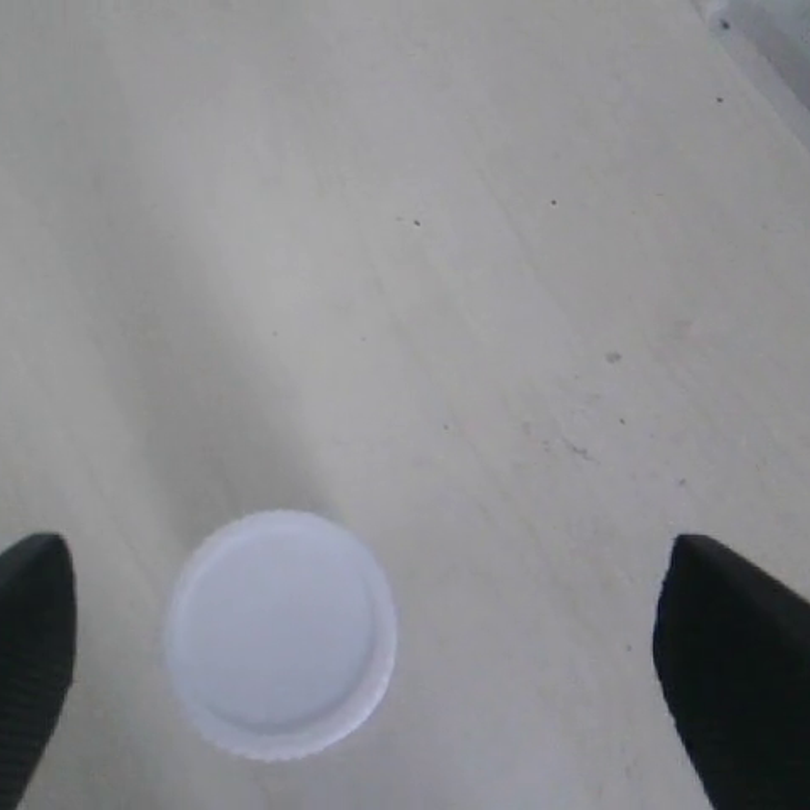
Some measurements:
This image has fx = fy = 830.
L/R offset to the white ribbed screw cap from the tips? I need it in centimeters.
Left: 1.4 centimeters.

